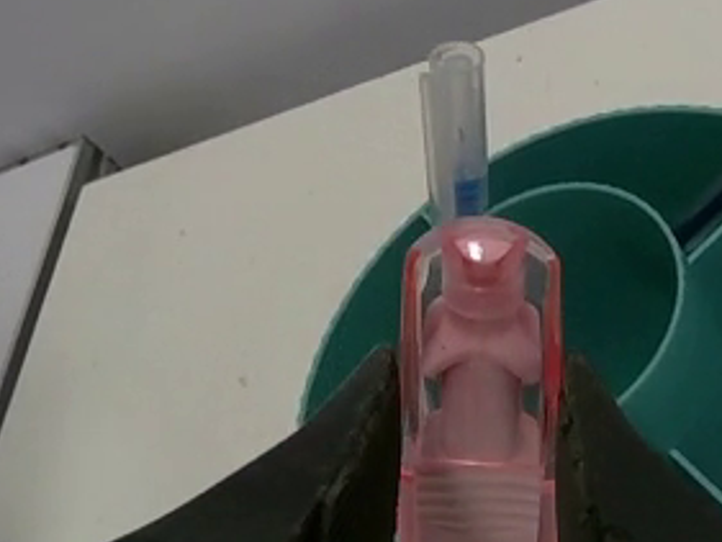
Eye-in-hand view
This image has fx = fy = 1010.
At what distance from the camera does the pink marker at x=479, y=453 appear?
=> 14.3 cm
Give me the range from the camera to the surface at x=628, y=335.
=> 22.0 cm
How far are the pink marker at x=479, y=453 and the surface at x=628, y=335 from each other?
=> 8.9 cm
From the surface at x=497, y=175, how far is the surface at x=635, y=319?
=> 6.1 cm
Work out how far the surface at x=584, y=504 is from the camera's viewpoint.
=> 9.1 cm
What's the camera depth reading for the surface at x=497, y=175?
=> 25.9 cm
